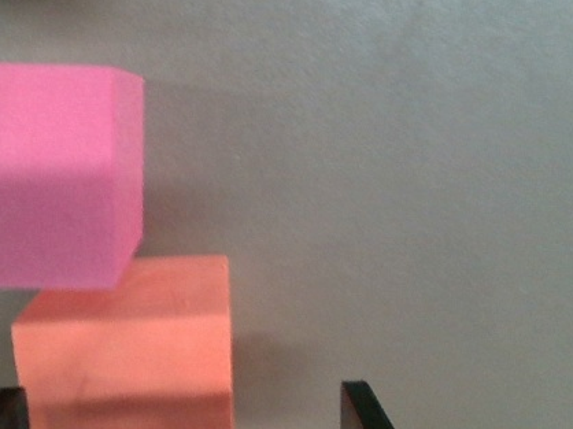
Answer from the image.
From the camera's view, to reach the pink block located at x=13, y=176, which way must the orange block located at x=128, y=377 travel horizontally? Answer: Left.
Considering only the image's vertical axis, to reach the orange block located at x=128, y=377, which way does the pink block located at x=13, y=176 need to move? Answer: Down.
